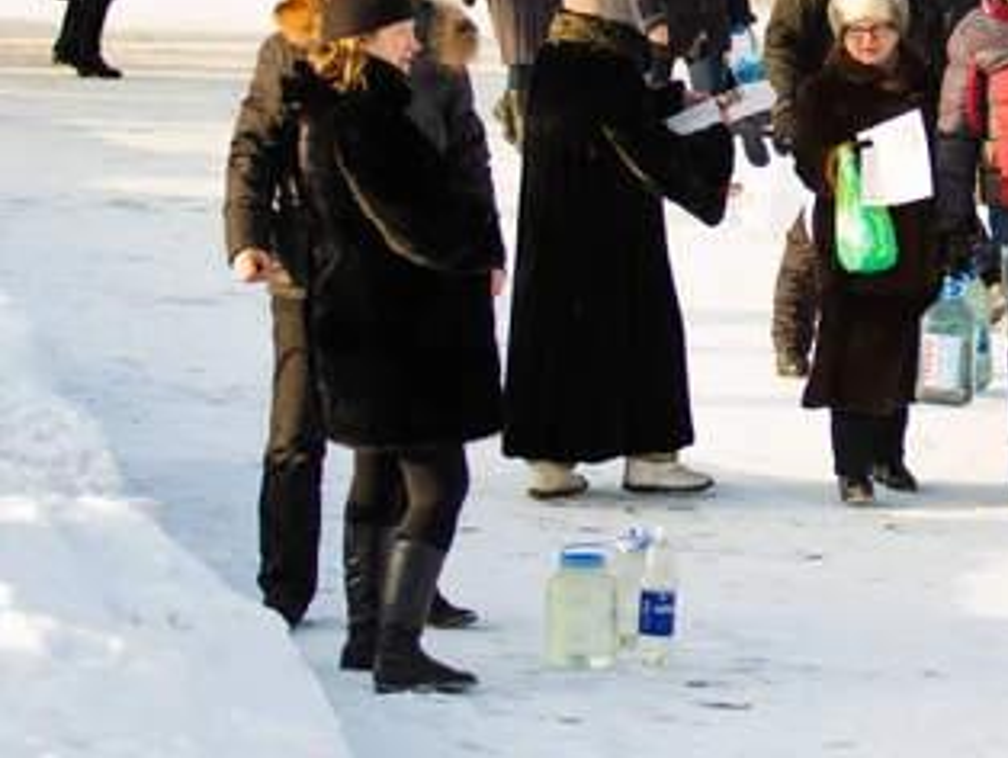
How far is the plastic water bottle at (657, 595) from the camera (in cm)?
1135.8
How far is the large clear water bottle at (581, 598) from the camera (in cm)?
1129.3
